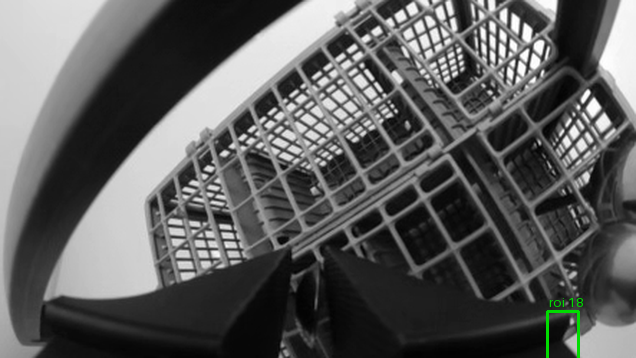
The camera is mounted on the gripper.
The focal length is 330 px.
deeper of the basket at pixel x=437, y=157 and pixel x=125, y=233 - pixel x=125, y=233
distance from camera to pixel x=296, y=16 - 12 inches
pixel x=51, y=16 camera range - 13 inches
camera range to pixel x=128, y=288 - 14 inches
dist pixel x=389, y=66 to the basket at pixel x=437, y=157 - 2 inches
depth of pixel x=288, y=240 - 5 inches
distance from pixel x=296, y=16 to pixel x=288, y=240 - 11 inches
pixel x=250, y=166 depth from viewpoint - 6 inches
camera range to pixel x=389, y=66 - 5 inches
